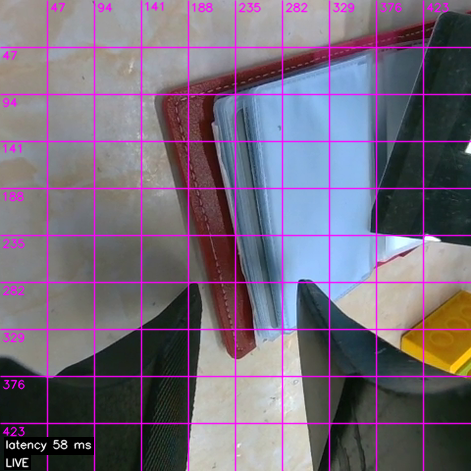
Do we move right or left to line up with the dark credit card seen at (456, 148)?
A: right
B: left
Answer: A
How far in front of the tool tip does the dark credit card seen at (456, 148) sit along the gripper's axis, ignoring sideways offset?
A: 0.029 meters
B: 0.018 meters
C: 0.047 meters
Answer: C
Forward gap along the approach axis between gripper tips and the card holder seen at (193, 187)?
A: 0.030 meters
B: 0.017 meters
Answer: B
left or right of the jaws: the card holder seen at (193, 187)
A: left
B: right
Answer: A
